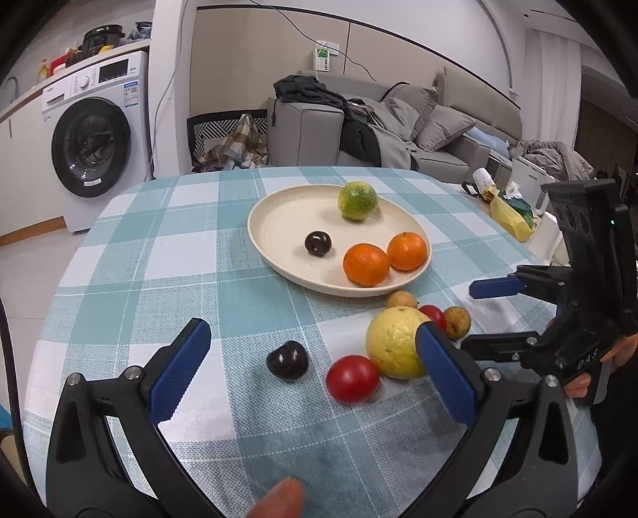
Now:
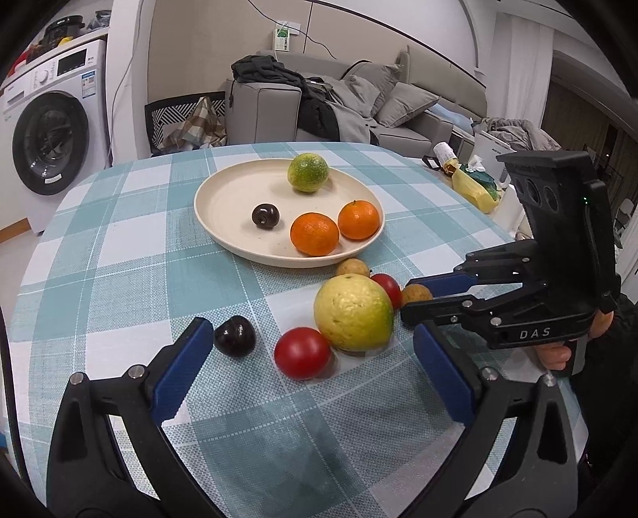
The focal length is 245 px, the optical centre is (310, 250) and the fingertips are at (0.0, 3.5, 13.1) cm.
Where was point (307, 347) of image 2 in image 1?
[358, 374]
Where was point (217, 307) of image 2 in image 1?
[269, 330]
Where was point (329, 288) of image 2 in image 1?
[382, 319]
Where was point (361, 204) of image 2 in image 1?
[410, 236]
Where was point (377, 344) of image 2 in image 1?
[422, 373]
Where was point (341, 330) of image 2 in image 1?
[392, 359]
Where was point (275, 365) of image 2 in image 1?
[324, 390]
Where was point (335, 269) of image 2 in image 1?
[385, 300]
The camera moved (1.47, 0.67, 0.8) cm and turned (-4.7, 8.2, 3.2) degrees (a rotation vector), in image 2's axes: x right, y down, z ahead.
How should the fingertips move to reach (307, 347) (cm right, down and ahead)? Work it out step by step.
Match in image 1: (358, 374)
Lens distortion: too large to triangulate
Depth by eye ~ 12.3 cm
Right of the camera ~ -0.2 cm
Down from the camera ~ 5.2 cm
From the fingertips = (right, down, depth) - fingertips = (-0.2, 5.2, 12.3) - (0.0, 3.5, 13.1) = (-0.2, 1.7, -0.8) cm
Is that point where the fingertips would close? maybe
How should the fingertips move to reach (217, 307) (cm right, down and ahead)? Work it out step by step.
Match in image 1: (269, 330)
Lens distortion: too large to triangulate
Depth by eye ~ 16.3 cm
Right of the camera ~ -6.7 cm
Down from the camera ~ 4.1 cm
From the fingertips = (right, down, depth) - fingertips = (-6.7, 4.1, 16.3) - (0.0, 3.5, 13.1) = (-6.7, 0.6, 3.2) cm
Is that point where the fingertips would close? no
